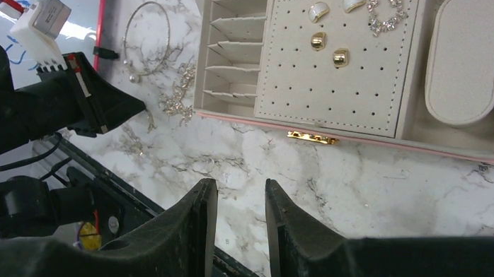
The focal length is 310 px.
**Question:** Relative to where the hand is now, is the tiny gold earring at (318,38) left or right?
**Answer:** Right.

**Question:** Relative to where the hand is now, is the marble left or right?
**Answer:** Right.

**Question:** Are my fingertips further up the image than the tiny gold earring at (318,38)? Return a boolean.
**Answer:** False.

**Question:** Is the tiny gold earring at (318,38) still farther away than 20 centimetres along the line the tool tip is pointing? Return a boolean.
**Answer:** False

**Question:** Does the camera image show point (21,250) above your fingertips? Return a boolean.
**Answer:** False.

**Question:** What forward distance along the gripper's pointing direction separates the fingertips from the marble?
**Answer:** 5.8 centimetres.

